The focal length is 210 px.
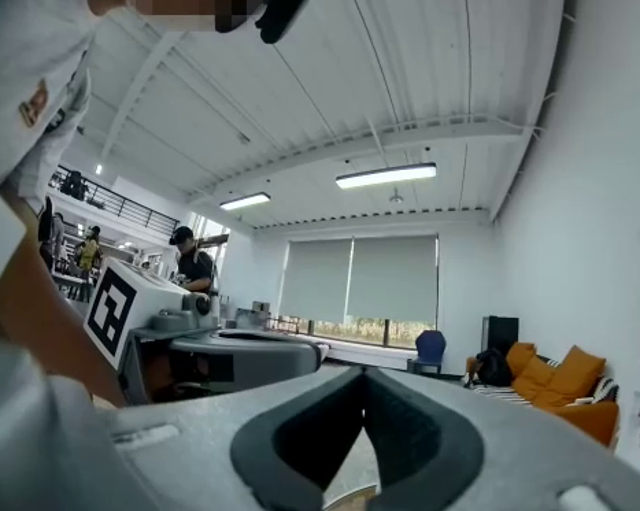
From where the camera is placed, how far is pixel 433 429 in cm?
4.9

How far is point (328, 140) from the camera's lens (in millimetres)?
2374

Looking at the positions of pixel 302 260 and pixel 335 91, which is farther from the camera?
pixel 302 260

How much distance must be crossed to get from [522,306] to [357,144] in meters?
2.87

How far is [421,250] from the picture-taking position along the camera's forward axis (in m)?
3.57

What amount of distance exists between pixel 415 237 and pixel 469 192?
1326mm

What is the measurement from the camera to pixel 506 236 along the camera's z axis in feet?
7.93

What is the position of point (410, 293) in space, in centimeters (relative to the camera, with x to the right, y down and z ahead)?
(161.8, 70.0, 344.1)

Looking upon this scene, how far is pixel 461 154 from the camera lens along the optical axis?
2016mm

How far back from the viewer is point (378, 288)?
3.77m

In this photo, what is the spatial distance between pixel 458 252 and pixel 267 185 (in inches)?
138.32

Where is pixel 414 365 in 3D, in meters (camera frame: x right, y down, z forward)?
(1.399, 1.709, 2.705)

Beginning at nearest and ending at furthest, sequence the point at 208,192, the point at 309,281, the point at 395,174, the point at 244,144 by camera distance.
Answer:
the point at 395,174
the point at 244,144
the point at 208,192
the point at 309,281

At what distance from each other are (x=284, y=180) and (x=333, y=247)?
1824 millimetres

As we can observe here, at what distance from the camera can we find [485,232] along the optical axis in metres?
2.91

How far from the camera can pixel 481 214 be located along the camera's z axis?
2975 mm

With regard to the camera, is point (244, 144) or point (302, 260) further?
point (302, 260)

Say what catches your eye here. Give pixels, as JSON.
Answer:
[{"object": "orange sofa", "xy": [558, 380]}]
